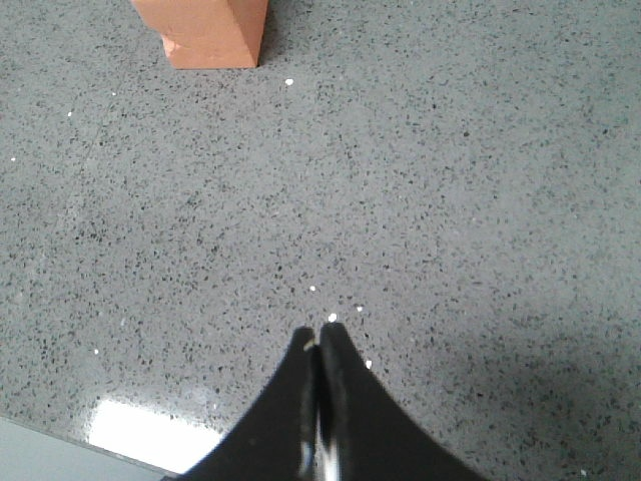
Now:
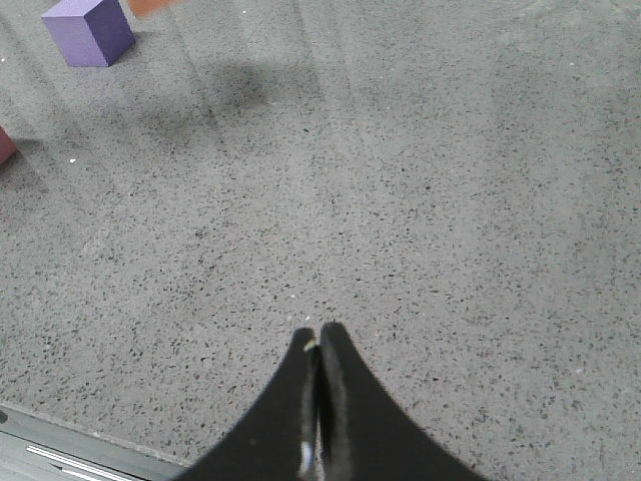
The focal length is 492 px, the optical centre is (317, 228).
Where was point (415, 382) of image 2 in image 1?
[457, 398]
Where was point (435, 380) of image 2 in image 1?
[479, 396]
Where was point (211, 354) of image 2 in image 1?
[229, 362]
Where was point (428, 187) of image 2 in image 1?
[466, 134]
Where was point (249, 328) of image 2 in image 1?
[268, 330]
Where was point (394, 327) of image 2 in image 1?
[431, 330]
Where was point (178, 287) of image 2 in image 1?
[179, 275]
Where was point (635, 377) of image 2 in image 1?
out of view
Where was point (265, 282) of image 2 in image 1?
[280, 269]
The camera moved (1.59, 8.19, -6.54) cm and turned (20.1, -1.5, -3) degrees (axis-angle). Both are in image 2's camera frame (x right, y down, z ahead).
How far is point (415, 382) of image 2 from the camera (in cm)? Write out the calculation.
In image 1: (457, 398)
Lens distortion: small
Without the rotation = (457, 398) rotated by (-20.1, 1.5, 3) degrees = (488, 642)
Disparity in y = 642 - 382 = 260 px
Pixels from centre = 642 - 228 = 414 px
Depth = (focal length * move down - pixels from centre * move ahead) / disparity = (492 * 8.19 - 414 * (-6.54)) / 260 = (4029.48 - (-2707.56)) / 260 = 6737.04 / 260 = 25.9 cm
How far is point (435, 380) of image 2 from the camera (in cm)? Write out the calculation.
In image 1: (479, 396)
Lens distortion: small
Without the rotation = (479, 396) rotated by (-20.1, 1.5, 3) degrees = (515, 641)
Disparity in y = 641 - 380 = 261 px
Pixels from centre = 641 - 228 = 413 px
Depth = (focal length * move down - pixels from centre * move ahead) / disparity = (492 * 8.19 - 413 * (-6.54)) / 261 = (4029.48 - (-2701.02)) / 261 = 6730.5 / 261 = 25.8 cm
